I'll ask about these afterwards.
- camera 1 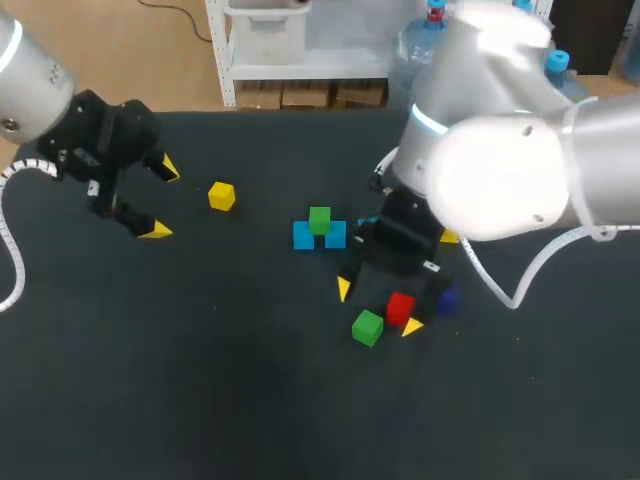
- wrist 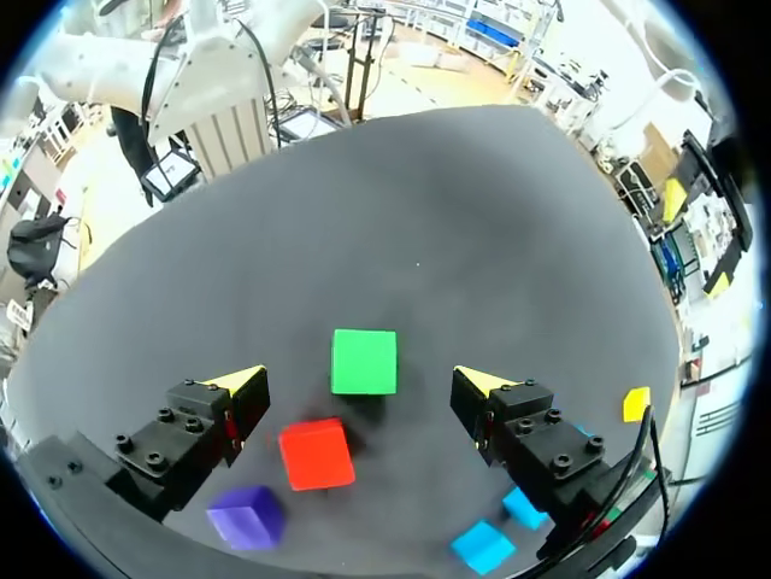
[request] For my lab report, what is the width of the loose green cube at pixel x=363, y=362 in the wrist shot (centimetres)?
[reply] 3 cm.
